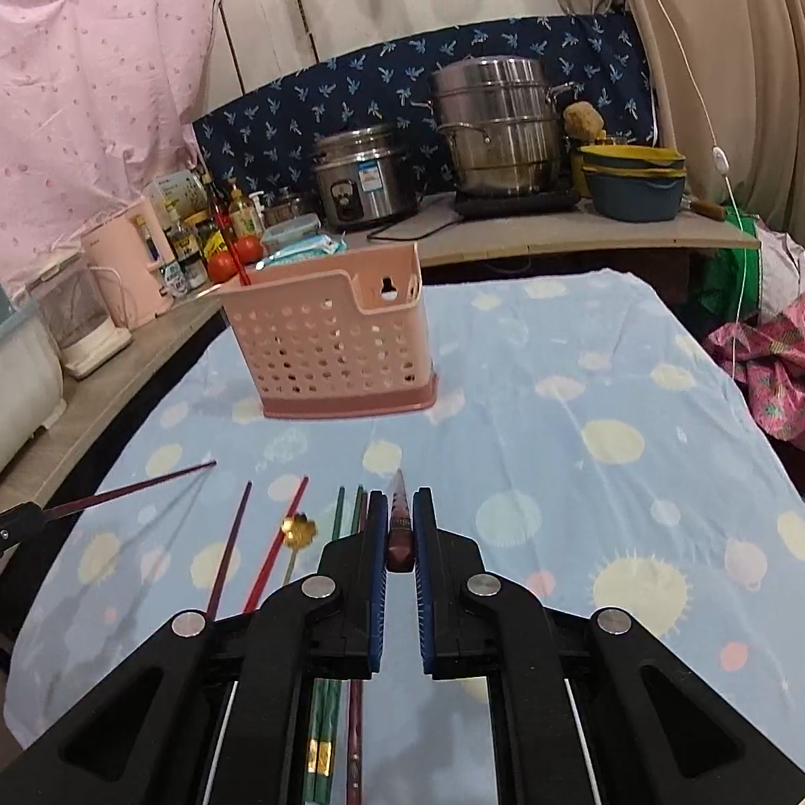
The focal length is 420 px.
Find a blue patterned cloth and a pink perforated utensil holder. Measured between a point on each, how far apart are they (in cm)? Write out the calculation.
Blue patterned cloth: at (257, 139), depth ≈ 112.7 cm
Pink perforated utensil holder: at (333, 335), depth ≈ 36.7 cm
Offset in the image plane ≈ 89.8 cm
Depth offset = 112.7 - 36.7 = 76.0 cm
Distance = √(offset in the image plane² + depth offset²) = √(89.8² + 76.0²) = 117.6 cm
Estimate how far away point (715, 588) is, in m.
0.189
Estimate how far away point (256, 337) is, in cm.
38.1
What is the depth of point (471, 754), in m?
0.159
